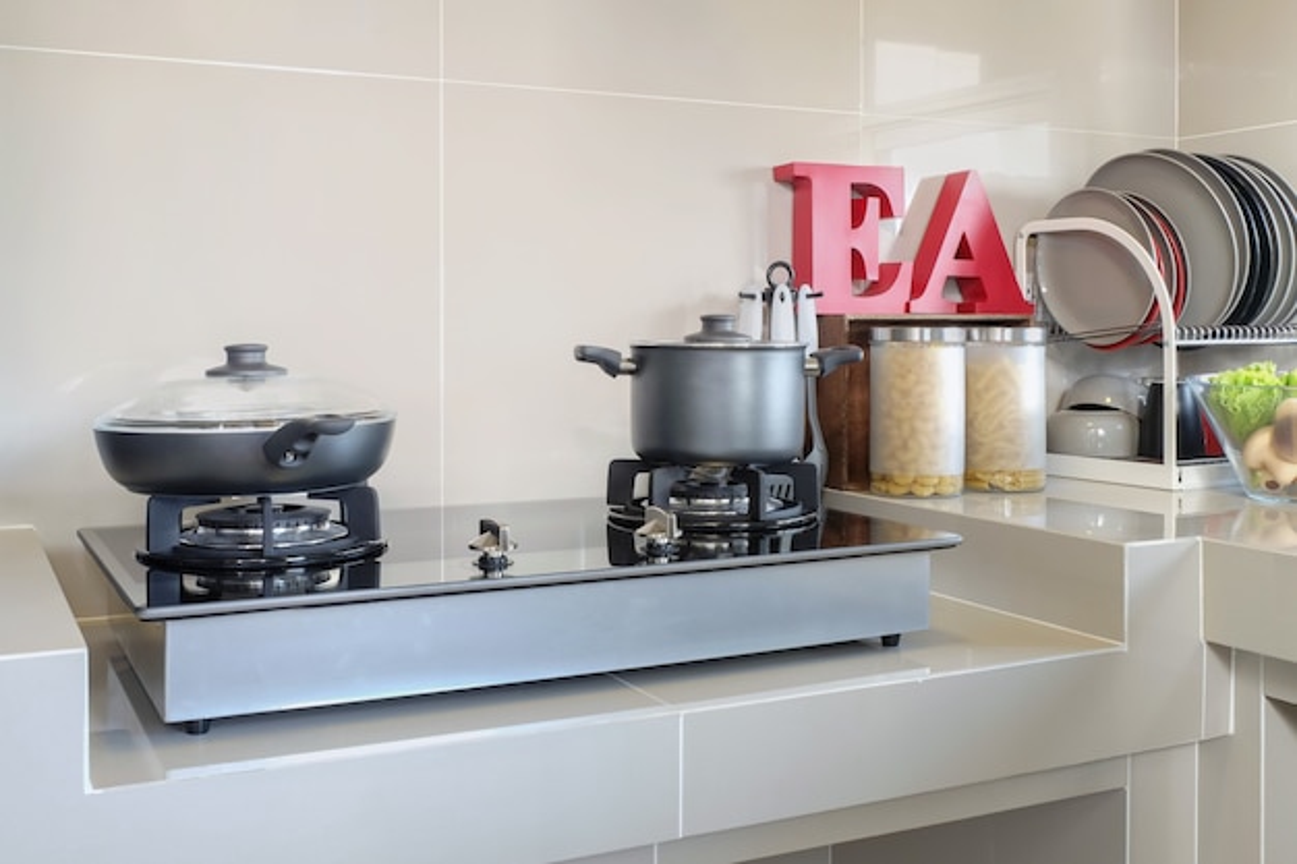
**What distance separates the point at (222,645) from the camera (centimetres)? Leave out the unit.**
178.7

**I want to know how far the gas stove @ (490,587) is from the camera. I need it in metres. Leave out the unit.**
1.875

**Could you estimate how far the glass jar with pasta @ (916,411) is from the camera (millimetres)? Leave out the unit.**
2450

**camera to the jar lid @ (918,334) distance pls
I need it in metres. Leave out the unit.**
2.444

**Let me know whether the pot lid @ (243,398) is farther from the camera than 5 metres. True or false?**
False.

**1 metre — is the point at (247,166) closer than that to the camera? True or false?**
False.

